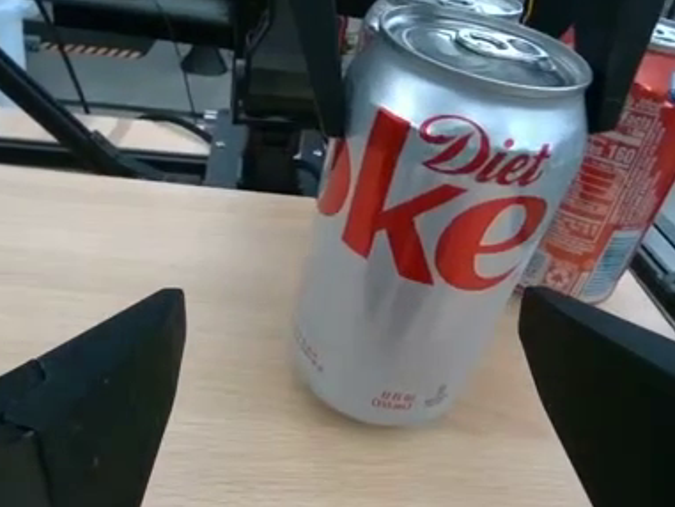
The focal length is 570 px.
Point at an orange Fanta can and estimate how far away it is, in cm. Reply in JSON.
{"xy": [629, 153], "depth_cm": 21.3}
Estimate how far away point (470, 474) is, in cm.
18.8
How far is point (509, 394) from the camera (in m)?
0.22
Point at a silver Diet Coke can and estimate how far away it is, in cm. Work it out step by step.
Location: (433, 224)
Edge pixels: (323, 170), (537, 241)
Span in pixels = sqrt((537 - 323)^2 + (241 - 170)^2) = 225 px
Physical span: about 6.0 cm
Depth = focal length * physical span / span in pixels = 570 * 6.0 / 225 = 15.2 cm
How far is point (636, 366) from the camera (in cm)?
7.4
